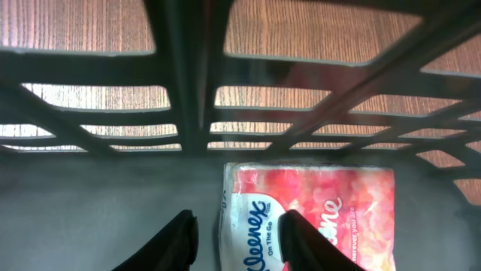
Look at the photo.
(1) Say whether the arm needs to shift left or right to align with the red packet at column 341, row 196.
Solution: right
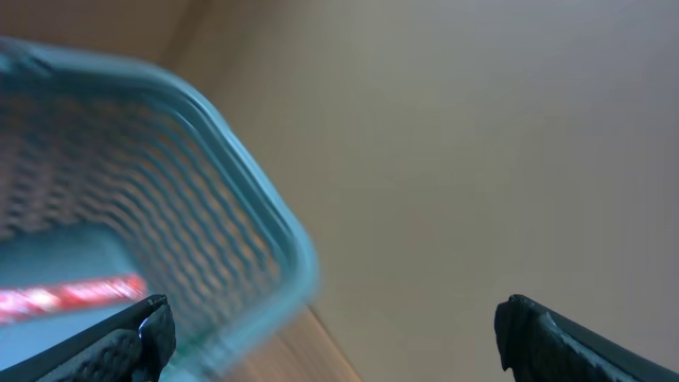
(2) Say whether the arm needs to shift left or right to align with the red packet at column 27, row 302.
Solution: left
